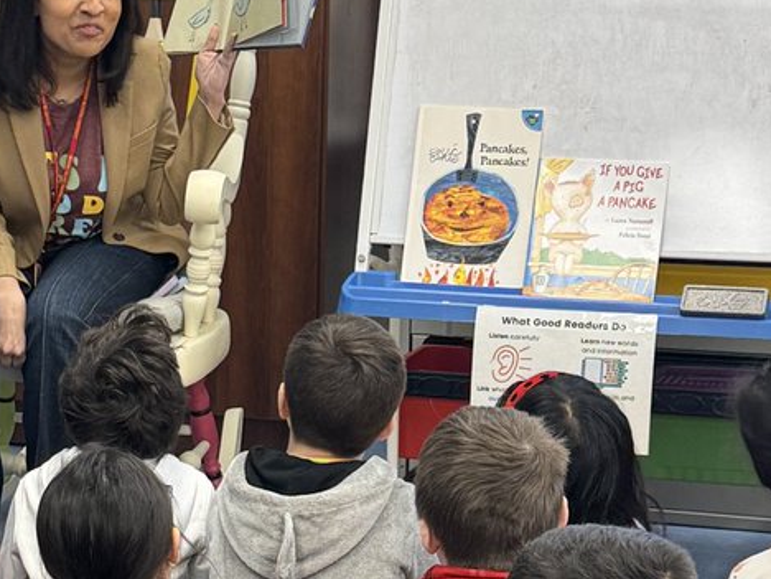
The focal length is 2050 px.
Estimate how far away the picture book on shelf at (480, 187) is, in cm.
357.0
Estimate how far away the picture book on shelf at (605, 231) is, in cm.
348.2
